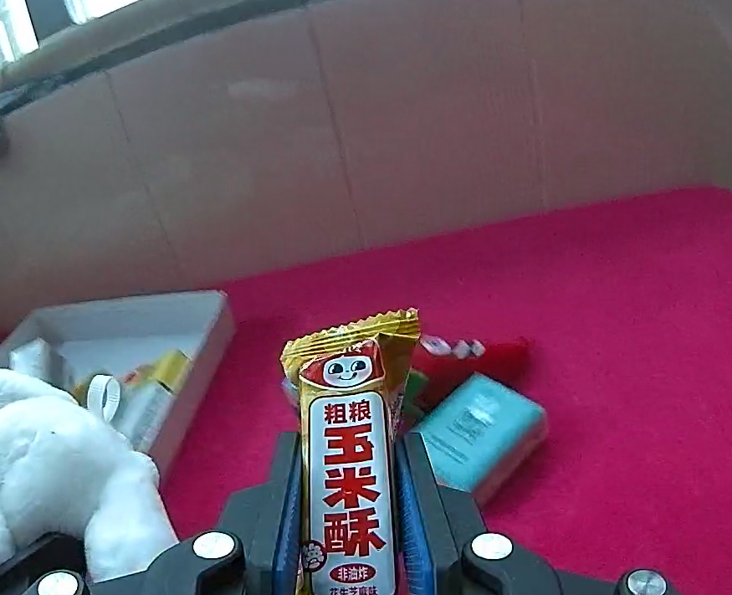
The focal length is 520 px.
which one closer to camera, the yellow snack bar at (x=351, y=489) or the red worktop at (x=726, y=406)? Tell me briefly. Pretty sure it's the yellow snack bar.
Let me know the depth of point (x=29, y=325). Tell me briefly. Point (x=29, y=325) sits about 47.0 cm away.
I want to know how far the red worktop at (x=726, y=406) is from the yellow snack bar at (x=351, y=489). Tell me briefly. 29.0 cm
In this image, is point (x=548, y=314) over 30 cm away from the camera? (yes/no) yes
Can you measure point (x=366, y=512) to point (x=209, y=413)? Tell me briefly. It comes to 29.5 cm.
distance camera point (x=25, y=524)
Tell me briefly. I'd estimate 11.0 cm.
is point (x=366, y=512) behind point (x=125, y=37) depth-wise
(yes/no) no
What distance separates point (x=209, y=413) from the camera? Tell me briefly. Approximately 36.7 cm.
